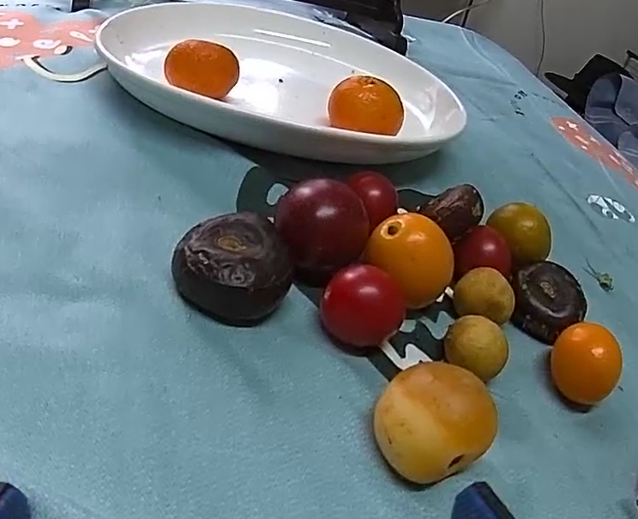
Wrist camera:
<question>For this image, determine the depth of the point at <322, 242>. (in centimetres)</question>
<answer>20.5 cm</answer>
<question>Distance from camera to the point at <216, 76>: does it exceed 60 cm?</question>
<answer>no</answer>
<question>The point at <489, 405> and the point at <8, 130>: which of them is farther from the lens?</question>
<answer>the point at <8, 130></answer>
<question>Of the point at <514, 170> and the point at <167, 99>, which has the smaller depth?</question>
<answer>the point at <167, 99></answer>
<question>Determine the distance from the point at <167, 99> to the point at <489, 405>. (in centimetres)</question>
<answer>20.5 cm</answer>
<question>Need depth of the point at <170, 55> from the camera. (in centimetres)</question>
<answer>28.3 cm</answer>
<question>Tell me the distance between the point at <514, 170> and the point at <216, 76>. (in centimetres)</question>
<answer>24.4 cm</answer>
